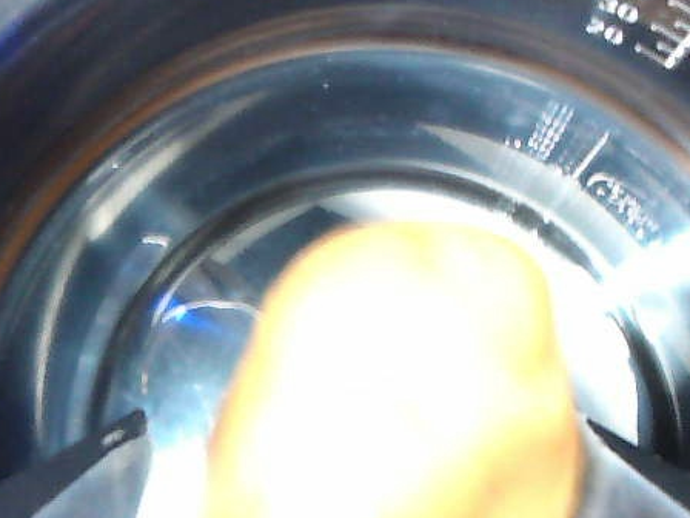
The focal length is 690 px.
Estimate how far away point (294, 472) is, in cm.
9.5
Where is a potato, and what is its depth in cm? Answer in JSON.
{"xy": [391, 452], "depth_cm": 9.4}
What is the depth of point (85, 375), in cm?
16.7
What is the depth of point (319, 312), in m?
0.100
